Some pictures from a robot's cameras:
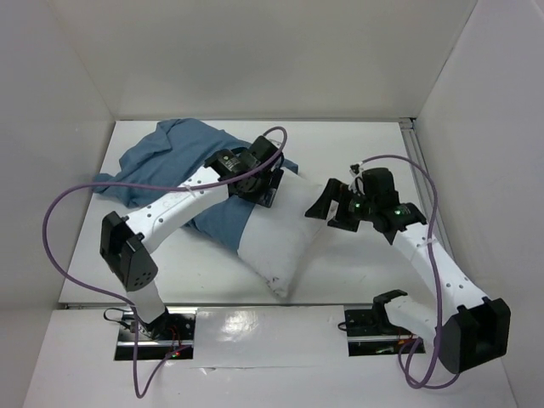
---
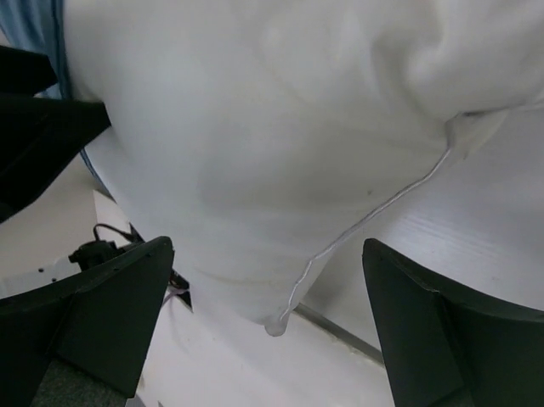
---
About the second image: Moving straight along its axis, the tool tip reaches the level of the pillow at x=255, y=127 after 0.062 metres.
